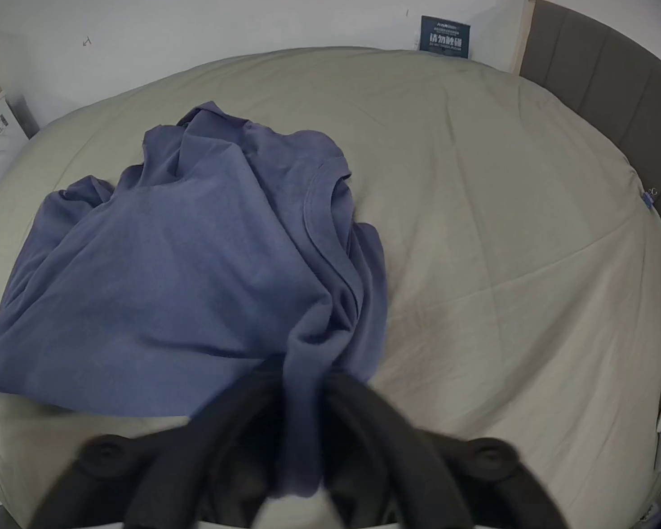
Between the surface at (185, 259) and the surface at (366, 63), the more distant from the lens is the surface at (366, 63).
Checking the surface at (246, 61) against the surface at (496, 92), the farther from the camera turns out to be the surface at (246, 61).
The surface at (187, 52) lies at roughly 55.2 centimeters from the camera.
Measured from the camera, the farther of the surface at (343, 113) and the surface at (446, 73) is the surface at (446, 73).
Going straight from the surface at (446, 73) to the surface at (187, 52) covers 79.6 centimeters.
